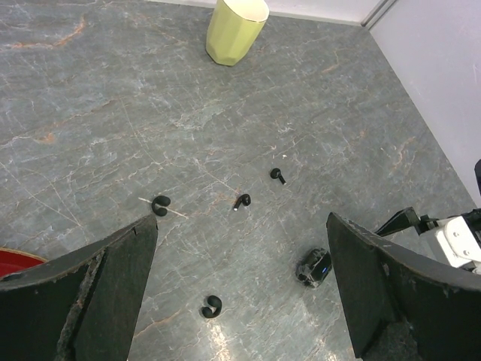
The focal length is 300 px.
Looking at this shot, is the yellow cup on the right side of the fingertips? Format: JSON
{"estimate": false}
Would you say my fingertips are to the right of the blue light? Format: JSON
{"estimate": false}
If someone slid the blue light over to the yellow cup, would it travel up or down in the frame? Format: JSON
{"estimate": "up"}
